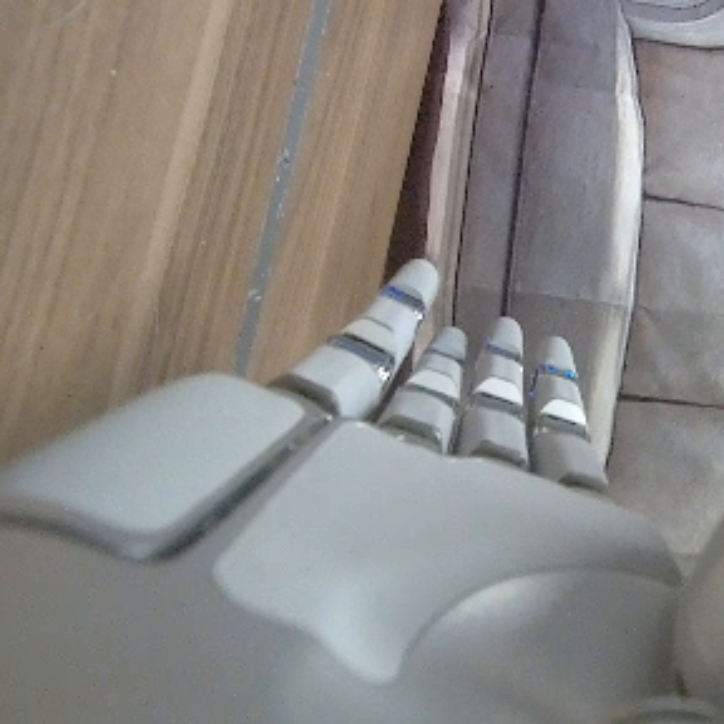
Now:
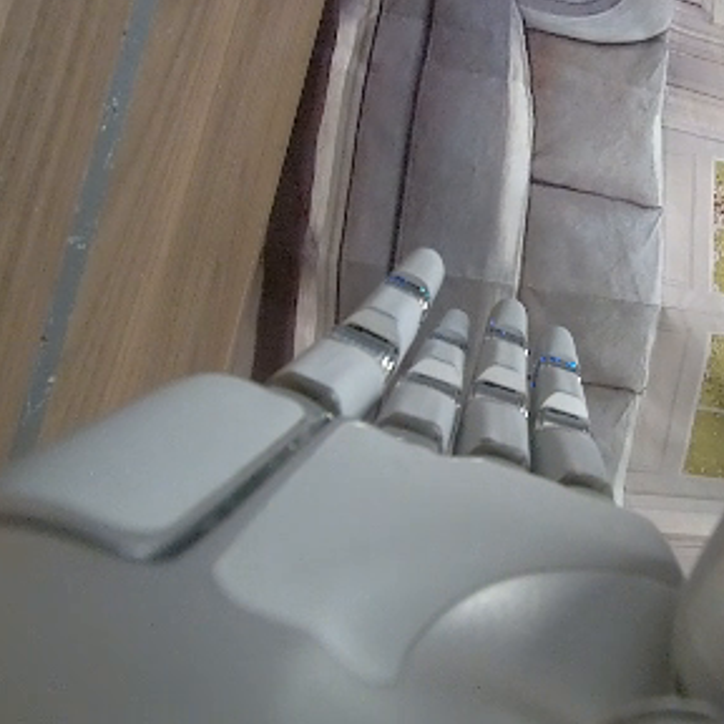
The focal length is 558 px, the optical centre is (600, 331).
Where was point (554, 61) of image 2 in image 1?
[662, 70]
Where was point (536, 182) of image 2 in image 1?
[649, 198]
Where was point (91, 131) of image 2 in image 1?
[268, 184]
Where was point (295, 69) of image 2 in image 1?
[414, 97]
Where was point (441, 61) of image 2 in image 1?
[550, 79]
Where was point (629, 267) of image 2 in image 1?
out of view
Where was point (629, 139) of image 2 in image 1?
out of view
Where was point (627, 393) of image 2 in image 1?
out of view
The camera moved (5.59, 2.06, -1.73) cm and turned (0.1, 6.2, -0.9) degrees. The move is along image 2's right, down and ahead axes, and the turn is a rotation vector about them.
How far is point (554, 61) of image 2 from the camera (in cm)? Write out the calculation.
Same point in image 1: (662, 70)
Lens distortion: small, but non-square pixels can throw off triangulation
Depth by eye ≈ 60.7 cm
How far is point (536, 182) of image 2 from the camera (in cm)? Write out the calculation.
Same point in image 1: (649, 198)
Lens distortion: small, but non-square pixels can throw off triangulation
Depth by eye ≈ 57.3 cm
